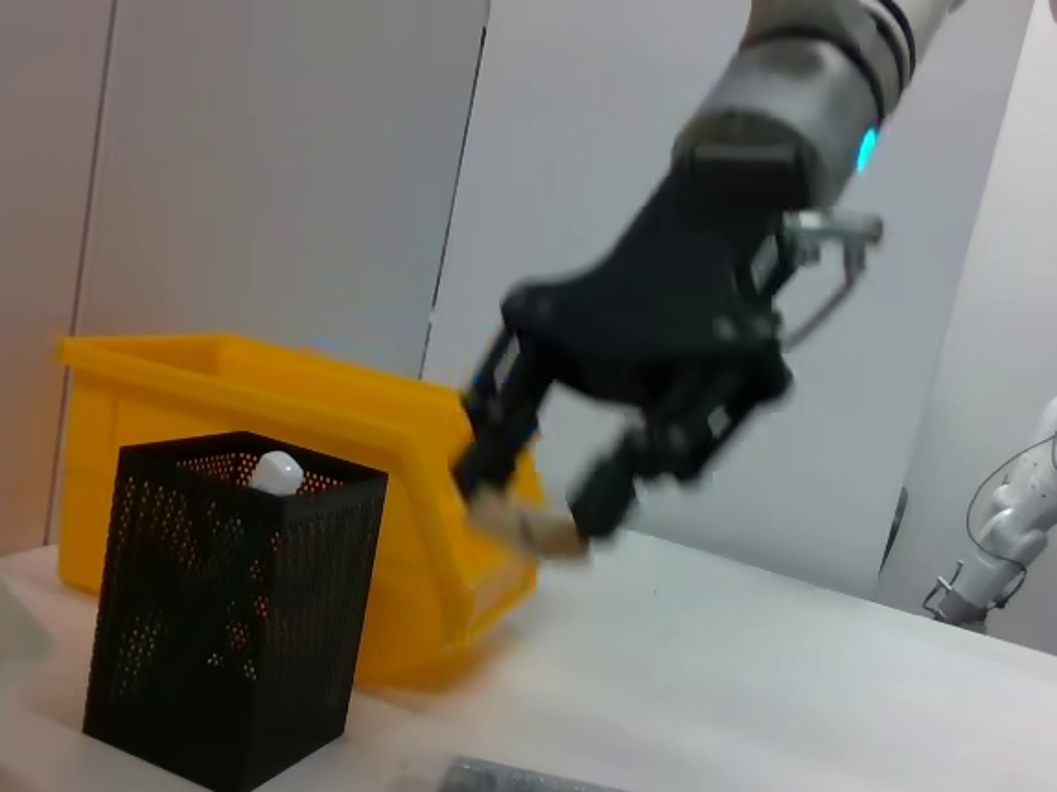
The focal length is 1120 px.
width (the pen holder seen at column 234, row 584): 9.7 centimetres
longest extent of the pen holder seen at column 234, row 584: 13.7 centimetres
